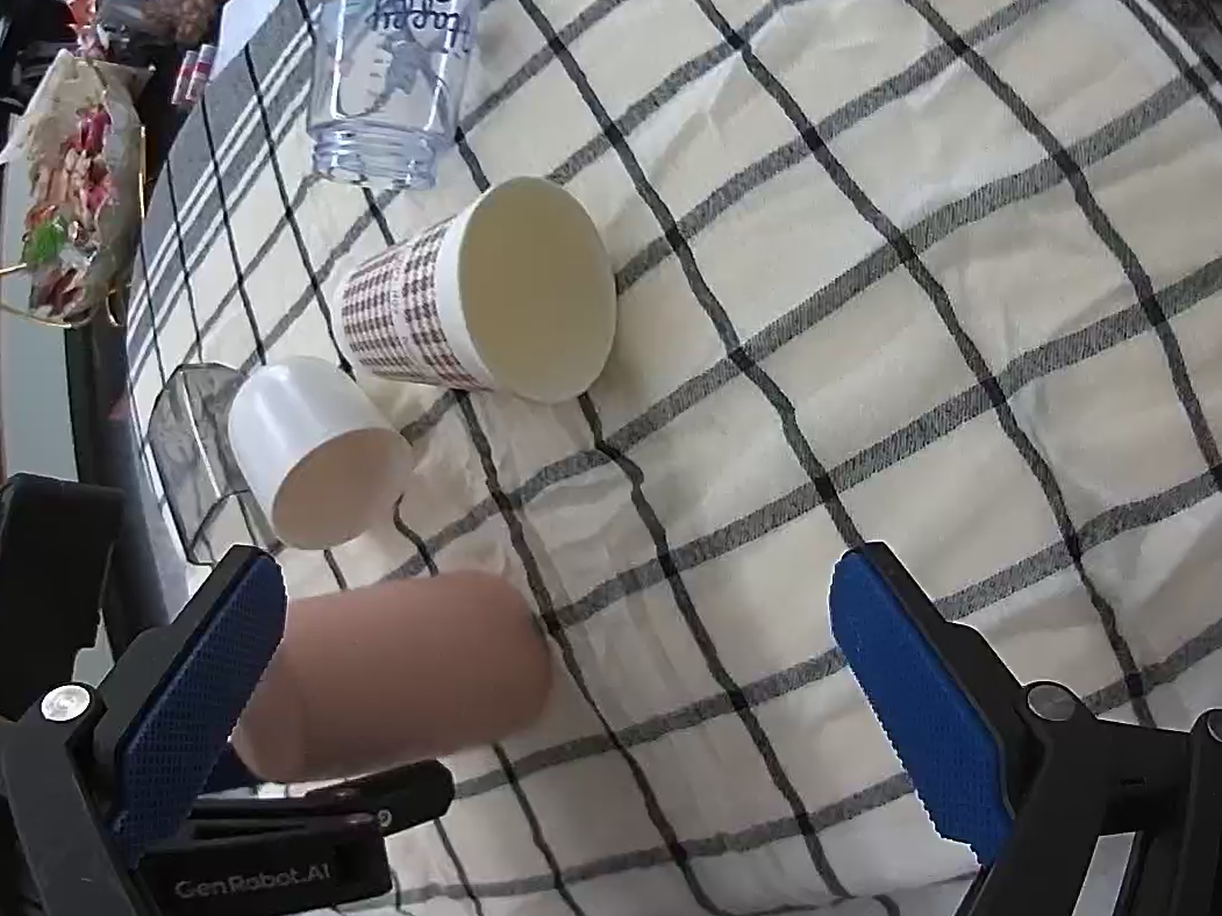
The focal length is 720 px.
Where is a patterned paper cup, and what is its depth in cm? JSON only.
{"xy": [504, 297], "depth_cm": 21.4}
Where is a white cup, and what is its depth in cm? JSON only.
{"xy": [323, 465], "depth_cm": 26.5}
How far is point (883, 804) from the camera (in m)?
0.175
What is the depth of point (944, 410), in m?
0.184
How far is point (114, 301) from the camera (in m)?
0.743
